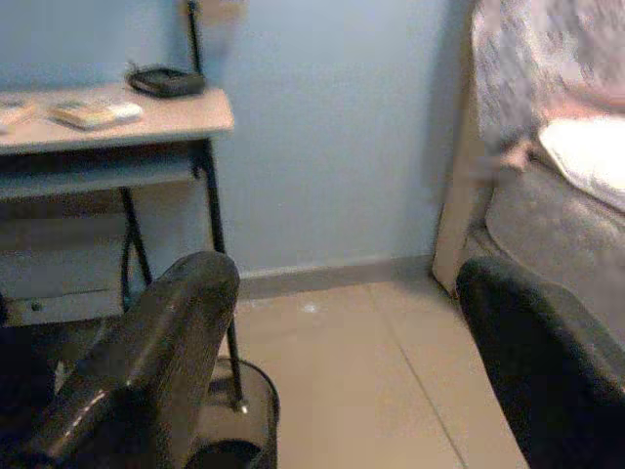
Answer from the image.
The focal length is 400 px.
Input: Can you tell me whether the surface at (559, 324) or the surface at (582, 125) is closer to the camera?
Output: surface at (559, 324)
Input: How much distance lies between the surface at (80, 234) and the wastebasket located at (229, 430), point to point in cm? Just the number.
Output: 57.5
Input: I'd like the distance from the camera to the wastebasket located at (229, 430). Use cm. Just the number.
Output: 84.9
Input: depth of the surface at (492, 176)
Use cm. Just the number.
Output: 97.5
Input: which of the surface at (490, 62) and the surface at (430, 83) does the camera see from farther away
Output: surface at (430, 83)
